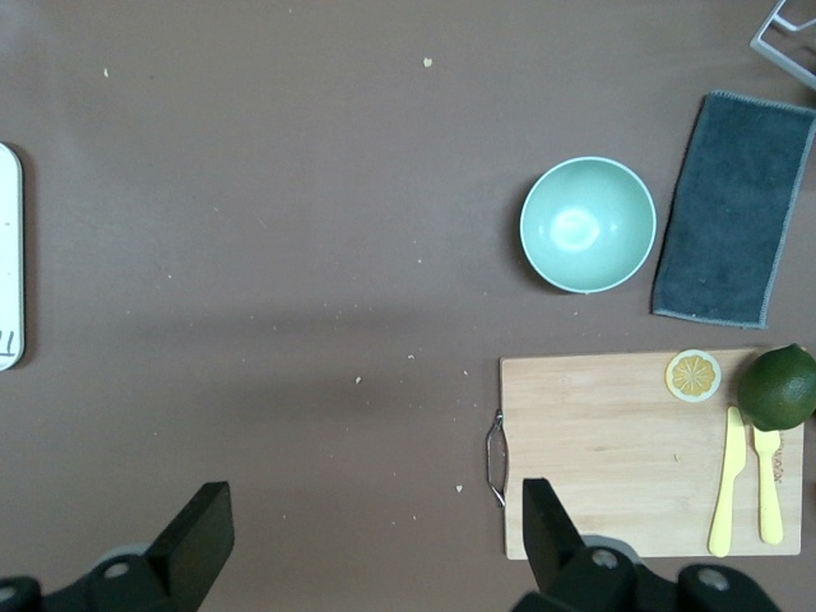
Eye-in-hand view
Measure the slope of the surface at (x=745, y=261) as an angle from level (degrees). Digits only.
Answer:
1
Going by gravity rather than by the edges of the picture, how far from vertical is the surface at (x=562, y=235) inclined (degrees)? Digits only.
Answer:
83
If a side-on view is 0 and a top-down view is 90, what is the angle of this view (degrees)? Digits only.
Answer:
84
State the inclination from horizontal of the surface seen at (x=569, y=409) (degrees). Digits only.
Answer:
0
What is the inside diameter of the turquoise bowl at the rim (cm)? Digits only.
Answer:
12.3
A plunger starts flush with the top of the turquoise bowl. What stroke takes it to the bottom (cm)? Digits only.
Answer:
4.1
